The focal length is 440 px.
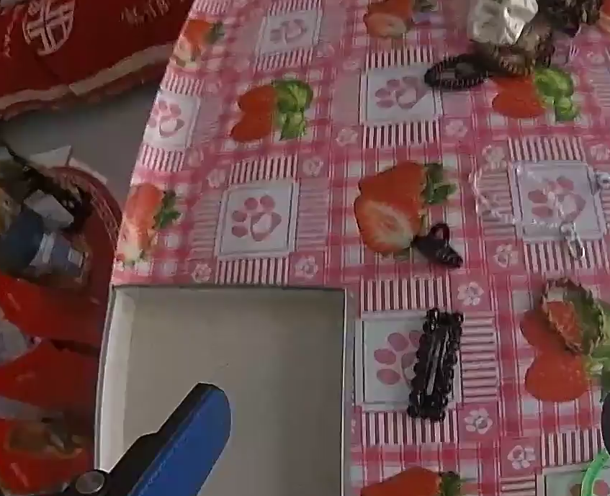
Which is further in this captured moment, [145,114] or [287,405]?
[145,114]

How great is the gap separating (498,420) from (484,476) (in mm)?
41

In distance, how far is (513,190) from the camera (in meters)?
0.323

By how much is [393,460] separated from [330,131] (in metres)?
0.281

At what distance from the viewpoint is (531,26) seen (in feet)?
1.210

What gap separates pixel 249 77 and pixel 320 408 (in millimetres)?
343

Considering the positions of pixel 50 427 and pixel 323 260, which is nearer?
pixel 323 260

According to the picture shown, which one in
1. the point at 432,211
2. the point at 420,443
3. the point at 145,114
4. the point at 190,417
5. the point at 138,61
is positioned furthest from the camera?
the point at 145,114

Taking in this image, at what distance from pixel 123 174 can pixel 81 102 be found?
0.387 metres

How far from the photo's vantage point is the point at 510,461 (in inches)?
9.96

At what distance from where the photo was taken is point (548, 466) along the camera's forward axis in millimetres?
243

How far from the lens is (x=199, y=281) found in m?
0.379

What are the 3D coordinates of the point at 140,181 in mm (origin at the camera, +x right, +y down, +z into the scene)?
(-165, -64, 415)

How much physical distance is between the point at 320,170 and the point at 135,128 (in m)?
1.075

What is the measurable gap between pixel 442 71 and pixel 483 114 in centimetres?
6.0

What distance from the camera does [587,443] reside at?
0.238 meters

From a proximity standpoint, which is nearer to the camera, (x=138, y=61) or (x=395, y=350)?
(x=395, y=350)

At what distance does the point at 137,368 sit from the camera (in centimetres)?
35.9

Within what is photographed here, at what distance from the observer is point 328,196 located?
370 millimetres

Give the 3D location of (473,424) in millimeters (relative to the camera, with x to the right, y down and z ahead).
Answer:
(111, 122, 271)

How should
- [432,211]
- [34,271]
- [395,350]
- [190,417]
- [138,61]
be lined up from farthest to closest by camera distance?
[138,61] → [34,271] → [432,211] → [395,350] → [190,417]

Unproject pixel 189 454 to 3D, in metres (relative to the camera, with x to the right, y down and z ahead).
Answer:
(-0.029, 0.047, 0.094)

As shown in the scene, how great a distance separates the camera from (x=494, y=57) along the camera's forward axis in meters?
0.353
